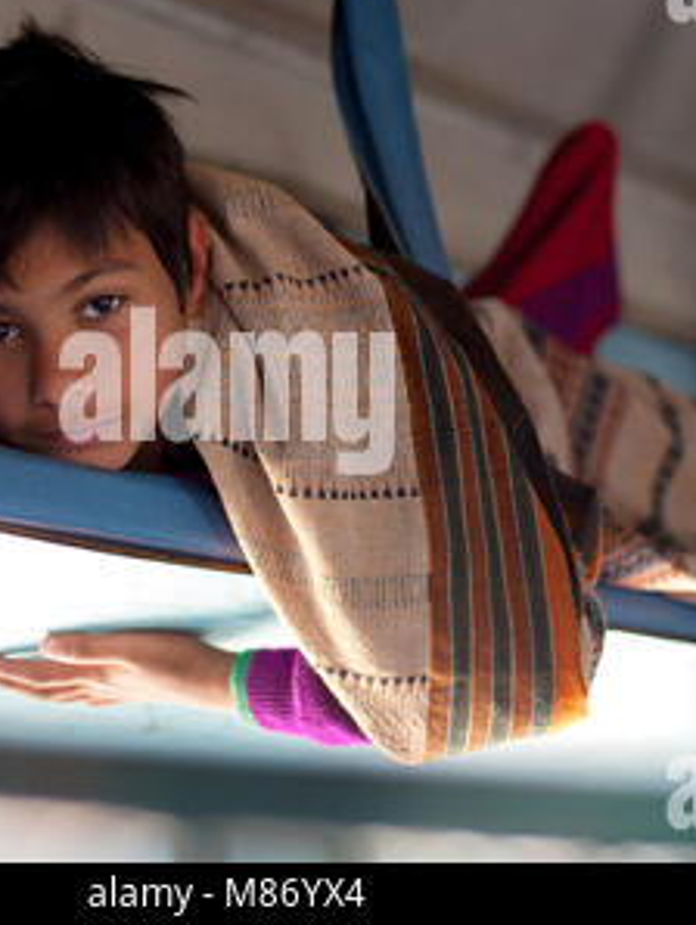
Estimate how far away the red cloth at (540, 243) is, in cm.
137.9
